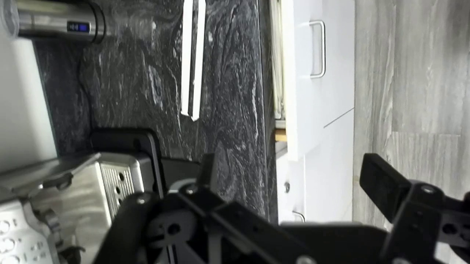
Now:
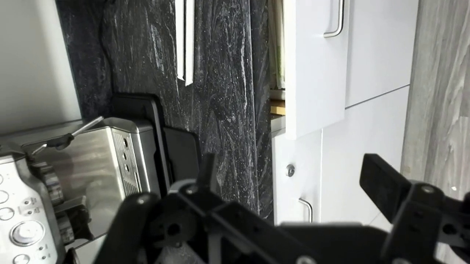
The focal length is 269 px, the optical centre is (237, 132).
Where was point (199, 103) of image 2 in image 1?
[204, 135]
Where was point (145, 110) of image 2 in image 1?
[140, 144]
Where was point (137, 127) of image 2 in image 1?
[137, 161]
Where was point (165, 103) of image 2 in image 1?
[163, 136]
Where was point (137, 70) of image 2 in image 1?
[127, 106]
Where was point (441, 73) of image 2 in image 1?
[375, 97]
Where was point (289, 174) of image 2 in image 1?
[286, 191]
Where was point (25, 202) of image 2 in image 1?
[31, 248]
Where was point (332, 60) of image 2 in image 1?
[314, 95]
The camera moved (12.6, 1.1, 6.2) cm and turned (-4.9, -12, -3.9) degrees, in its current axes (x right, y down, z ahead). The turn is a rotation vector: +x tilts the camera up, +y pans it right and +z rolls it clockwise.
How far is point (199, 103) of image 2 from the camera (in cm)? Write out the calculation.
Match in image 1: (204, 135)
Lens distortion: small
Corrected for the turn = (204, 135) rotated by (4.9, 12, 3.9) degrees = (261, 112)
Parallax in x = 261 - 199 = 62 px
Pixels from centre = 261 - 237 = 24 px
Depth = (focal length * move right - pixels from centre * move ahead) / parallax = (269 * 12.6 - 24 * 6.2) / 62 = (3389.4 - 148.8) / 62 = 3240.6 / 62 = 52.3 cm
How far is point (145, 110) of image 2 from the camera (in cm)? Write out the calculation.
Match in image 1: (140, 144)
Lens distortion: small
Corrected for the turn = (140, 144) rotated by (4.9, 12, 3.9) degrees = (200, 116)
Parallax in x = 200 - 145 = 55 px
Pixels from centre = 200 - 237 = -37 px
Depth = (focal length * move right - pixels from centre * move ahead) / parallax = (269 * 12.6 - (-37) * 6.2) / 55 = (3389.4 - (-229.4)) / 55 = 3618.8 / 55 = 65.8 cm
